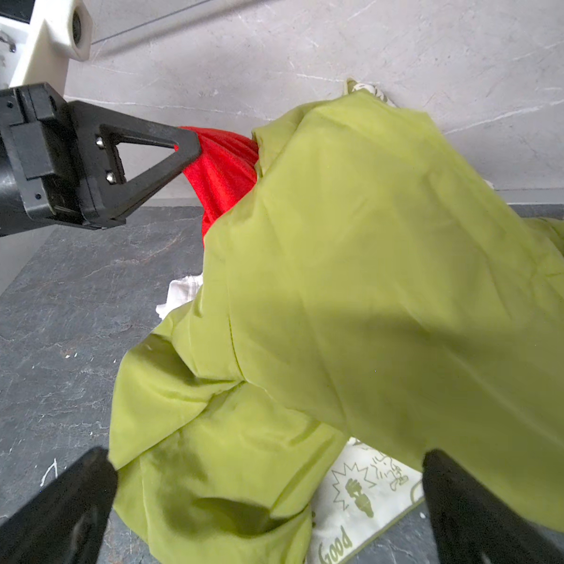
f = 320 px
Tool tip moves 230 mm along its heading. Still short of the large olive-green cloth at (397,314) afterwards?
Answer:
No
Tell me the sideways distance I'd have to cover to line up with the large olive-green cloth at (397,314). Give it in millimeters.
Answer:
Right: 88 mm
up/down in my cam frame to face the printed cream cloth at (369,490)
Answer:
Down
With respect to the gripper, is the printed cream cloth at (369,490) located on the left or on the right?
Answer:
Right
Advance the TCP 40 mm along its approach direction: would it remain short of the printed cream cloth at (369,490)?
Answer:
Yes
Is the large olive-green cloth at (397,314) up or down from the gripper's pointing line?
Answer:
Down
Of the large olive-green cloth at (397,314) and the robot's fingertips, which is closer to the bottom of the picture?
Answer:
The robot's fingertips
